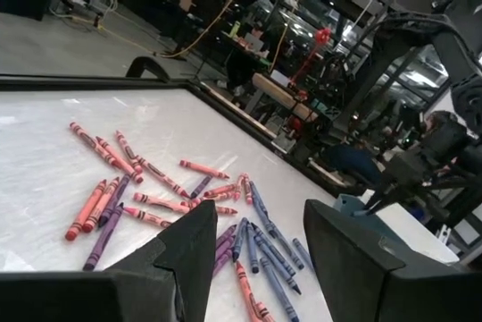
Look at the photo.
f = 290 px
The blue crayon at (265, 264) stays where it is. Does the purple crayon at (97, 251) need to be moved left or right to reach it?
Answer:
right
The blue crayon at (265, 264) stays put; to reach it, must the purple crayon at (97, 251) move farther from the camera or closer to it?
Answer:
farther
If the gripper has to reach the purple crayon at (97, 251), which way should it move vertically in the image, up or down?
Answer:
down
